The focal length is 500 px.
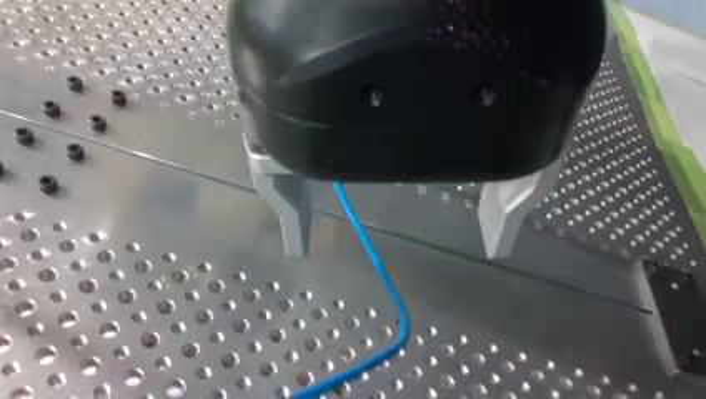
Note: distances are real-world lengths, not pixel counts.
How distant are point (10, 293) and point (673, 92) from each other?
2.531 feet

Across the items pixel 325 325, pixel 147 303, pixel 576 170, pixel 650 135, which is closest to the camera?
pixel 147 303

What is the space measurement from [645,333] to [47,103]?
0.436 metres

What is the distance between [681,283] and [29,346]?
0.446 metres

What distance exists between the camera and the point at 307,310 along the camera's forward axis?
29.0cm

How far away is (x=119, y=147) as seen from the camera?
0.327m

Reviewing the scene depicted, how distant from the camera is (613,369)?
33.3cm

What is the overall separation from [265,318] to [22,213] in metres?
0.143

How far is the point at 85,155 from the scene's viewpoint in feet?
1.031

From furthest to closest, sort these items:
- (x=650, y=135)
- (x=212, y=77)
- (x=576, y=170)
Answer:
(x=650, y=135) > (x=576, y=170) > (x=212, y=77)

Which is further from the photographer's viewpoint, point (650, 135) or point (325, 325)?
point (650, 135)

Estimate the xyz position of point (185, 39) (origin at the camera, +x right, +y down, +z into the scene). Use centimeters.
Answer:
(-14.4, -14.4, 42.6)

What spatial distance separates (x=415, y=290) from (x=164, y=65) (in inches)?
10.22

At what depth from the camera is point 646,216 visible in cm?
46.4

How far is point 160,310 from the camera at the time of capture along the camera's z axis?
26.7 cm

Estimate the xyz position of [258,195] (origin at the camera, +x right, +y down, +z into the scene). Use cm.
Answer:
(-6.5, -1.0, 33.6)

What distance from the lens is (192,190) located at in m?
0.322

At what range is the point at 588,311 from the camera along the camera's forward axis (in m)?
0.361

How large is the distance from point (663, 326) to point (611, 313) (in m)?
0.039

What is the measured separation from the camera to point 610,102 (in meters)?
0.603

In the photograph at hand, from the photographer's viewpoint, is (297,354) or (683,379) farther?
(683,379)

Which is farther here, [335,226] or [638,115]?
[638,115]

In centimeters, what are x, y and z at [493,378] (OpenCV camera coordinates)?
(8.0, 9.9, 29.9)
